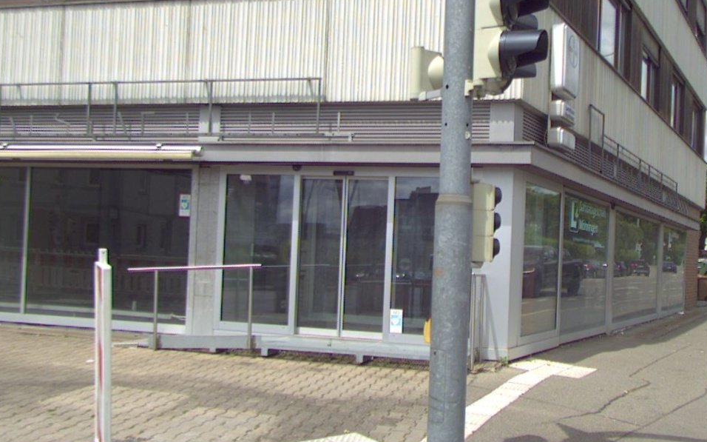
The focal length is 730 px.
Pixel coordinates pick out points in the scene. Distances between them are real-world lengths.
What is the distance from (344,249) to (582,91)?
4.36m

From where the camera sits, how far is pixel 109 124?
34.7 feet

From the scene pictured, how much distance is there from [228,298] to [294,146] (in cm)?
225

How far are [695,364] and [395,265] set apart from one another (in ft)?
41.5

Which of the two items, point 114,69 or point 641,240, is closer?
point 114,69

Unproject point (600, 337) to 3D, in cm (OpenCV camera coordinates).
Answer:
(419, 188, 1217)

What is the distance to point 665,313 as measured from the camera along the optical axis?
686 inches

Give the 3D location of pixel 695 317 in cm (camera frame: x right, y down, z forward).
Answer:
(815, 220, 1703)

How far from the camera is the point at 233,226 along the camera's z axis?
10.1 metres

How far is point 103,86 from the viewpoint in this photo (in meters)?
10.5

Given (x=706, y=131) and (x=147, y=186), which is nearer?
(x=147, y=186)

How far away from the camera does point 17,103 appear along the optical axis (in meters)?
10.9

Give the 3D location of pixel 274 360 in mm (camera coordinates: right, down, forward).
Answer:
(-875, 1517, 8276)

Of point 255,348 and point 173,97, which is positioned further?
point 173,97

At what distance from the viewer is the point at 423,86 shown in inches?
179

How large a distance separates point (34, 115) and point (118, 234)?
274 inches

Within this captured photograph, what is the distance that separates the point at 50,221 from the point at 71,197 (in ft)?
2.69

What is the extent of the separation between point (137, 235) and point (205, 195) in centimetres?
880

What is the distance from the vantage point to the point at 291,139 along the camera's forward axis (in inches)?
369

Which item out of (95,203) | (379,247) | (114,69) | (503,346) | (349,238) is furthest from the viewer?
(379,247)

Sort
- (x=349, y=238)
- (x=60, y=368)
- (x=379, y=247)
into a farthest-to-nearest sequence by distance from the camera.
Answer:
(x=379, y=247), (x=349, y=238), (x=60, y=368)

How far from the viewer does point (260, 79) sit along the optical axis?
387 inches

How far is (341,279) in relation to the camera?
941cm
